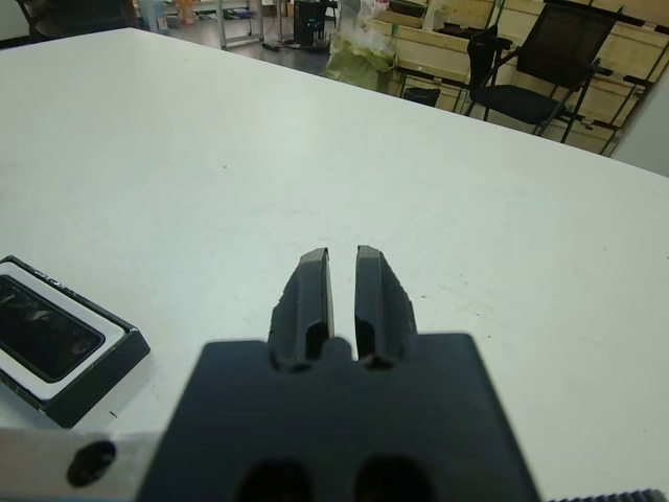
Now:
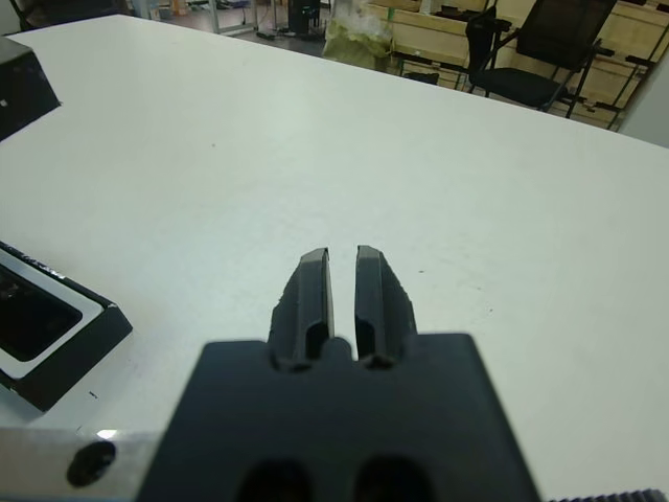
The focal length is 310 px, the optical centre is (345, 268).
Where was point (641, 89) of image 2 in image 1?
[638, 108]
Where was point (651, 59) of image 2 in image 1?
[649, 79]
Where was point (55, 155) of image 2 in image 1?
[72, 173]
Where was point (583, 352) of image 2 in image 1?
[573, 380]
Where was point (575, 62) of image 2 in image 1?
[574, 81]
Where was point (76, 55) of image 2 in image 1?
[89, 70]
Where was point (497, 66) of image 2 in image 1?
[497, 83]
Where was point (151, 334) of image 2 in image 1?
[167, 354]
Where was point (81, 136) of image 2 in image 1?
[96, 155]
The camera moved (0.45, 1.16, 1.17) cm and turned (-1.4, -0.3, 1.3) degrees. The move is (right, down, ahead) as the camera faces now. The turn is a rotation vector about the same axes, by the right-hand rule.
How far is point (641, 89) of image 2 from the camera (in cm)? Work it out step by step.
Match in image 1: (638, 108)
Lens distortion: too large to triangulate
Estimated depth ≈ 193.4 cm
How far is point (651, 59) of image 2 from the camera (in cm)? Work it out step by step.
Match in image 1: (649, 79)
Lens distortion: too large to triangulate
Estimated depth ≈ 179.0 cm
